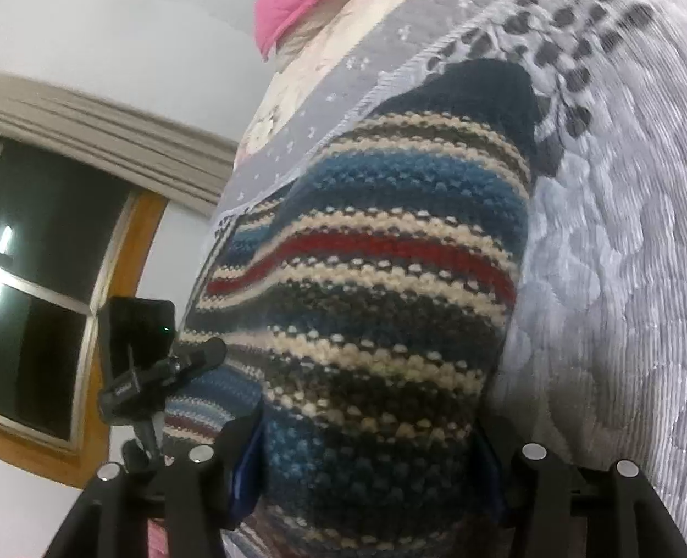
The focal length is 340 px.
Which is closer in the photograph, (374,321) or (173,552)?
(173,552)

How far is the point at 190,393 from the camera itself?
21.5 cm

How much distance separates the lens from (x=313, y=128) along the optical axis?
0.45 m

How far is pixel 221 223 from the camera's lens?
70.1 cm

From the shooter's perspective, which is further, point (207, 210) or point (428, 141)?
point (207, 210)

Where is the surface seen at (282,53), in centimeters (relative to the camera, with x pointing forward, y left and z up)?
(86.4, 20.0, 70.4)

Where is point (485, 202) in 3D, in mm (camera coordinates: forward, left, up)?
(92, -42, 23)

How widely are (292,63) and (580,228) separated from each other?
97.5 cm

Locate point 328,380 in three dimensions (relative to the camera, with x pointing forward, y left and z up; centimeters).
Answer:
(7.8, 0.4, -2.4)

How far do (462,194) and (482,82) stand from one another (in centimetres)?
7.2

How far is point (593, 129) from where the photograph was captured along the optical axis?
0.11m

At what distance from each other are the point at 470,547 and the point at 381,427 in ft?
0.29

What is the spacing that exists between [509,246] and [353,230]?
0.154 feet

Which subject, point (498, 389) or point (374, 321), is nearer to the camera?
point (374, 321)

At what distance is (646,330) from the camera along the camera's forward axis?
0.241ft

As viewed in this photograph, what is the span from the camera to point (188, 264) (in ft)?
4.70

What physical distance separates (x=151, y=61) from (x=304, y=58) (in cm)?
120.0

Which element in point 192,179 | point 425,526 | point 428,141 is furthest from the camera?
point 192,179

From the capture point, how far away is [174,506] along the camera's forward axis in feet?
0.17

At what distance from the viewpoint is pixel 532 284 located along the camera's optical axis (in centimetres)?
12.5

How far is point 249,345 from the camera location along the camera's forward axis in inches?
6.73

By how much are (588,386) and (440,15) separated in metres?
0.32

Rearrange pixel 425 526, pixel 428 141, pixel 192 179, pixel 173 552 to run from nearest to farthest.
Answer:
pixel 173 552 → pixel 425 526 → pixel 428 141 → pixel 192 179
